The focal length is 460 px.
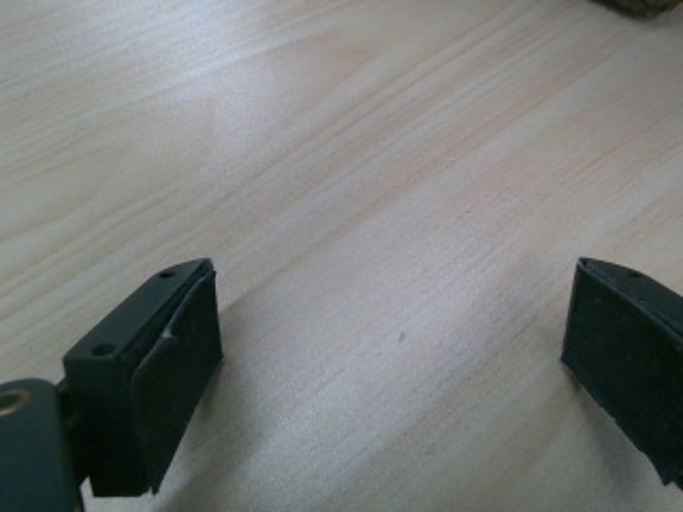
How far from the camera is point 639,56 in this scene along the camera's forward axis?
0.19 m

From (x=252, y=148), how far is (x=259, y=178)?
14 mm

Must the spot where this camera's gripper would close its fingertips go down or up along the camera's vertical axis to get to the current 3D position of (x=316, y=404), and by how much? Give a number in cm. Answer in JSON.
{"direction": "down", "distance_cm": 3.3}

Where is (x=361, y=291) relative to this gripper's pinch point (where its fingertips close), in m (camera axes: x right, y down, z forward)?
(-0.005, 0.003, 0.028)

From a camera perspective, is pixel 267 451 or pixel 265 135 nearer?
pixel 267 451

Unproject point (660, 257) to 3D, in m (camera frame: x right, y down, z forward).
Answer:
(0.102, 0.000, 0.146)

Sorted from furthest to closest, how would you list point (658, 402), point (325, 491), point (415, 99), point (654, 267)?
point (415, 99) → point (654, 267) → point (325, 491) → point (658, 402)

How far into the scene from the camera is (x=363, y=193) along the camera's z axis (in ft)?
0.52

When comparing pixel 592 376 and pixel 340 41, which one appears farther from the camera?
pixel 340 41

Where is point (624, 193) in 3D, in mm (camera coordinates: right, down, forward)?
(98, -22, 158)

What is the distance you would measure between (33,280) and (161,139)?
6.4cm

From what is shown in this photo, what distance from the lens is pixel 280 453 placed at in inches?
4.71

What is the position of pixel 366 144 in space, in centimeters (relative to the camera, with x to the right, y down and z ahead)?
(0.9, -4.1, 16.8)

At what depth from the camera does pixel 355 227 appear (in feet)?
0.50

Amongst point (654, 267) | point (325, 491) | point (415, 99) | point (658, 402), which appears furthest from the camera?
point (415, 99)

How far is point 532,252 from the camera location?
0.15 m

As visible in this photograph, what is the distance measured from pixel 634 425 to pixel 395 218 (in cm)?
9.1

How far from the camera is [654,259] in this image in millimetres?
146

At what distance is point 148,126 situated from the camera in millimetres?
173

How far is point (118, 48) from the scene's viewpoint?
0.19 m

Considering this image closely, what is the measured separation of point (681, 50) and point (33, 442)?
0.25 meters

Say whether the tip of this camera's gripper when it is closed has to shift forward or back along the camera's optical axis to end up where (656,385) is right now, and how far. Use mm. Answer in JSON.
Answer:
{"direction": "back", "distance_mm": 40}

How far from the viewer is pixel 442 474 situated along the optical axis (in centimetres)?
11.7

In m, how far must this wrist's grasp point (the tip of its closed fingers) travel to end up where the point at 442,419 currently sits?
0.04

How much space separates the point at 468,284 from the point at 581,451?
54mm

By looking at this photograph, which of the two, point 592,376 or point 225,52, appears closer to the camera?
point 592,376

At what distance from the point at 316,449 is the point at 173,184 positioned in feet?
0.33
